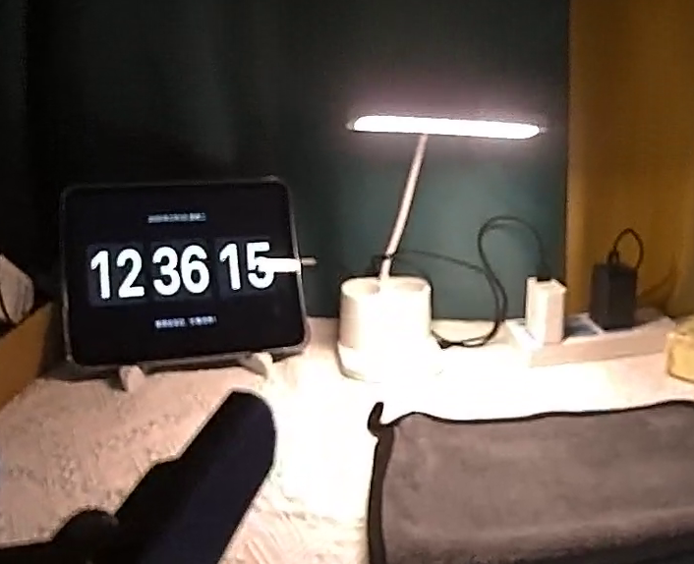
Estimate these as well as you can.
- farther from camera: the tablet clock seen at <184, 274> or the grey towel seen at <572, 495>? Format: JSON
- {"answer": "tablet clock"}
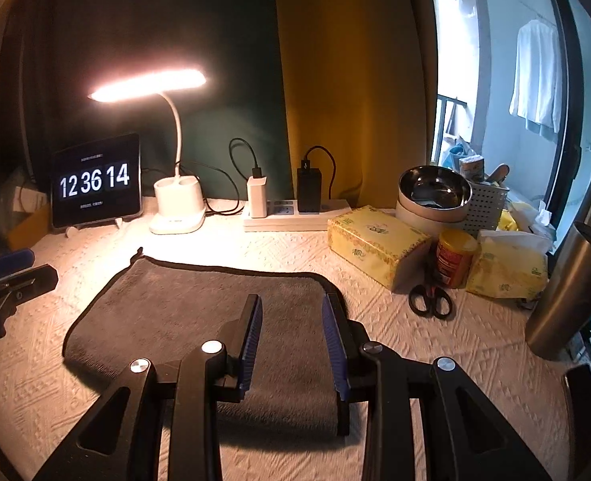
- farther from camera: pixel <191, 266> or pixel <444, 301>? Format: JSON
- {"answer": "pixel <191, 266>"}
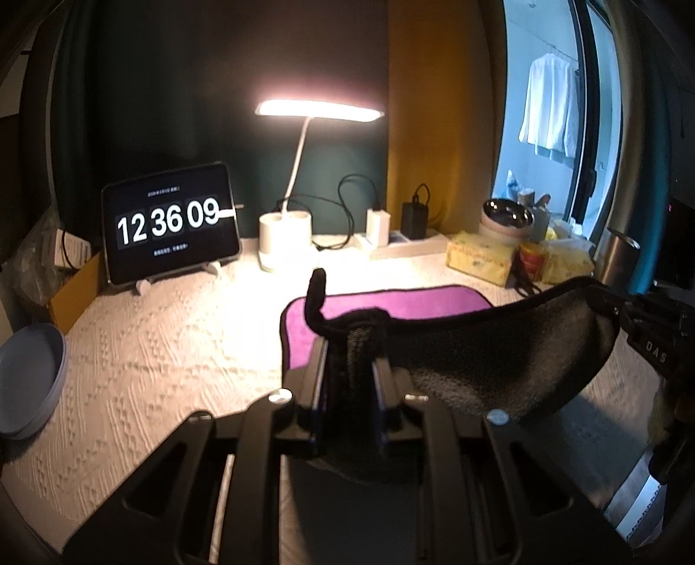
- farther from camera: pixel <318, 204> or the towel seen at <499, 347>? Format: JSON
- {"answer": "pixel <318, 204>"}
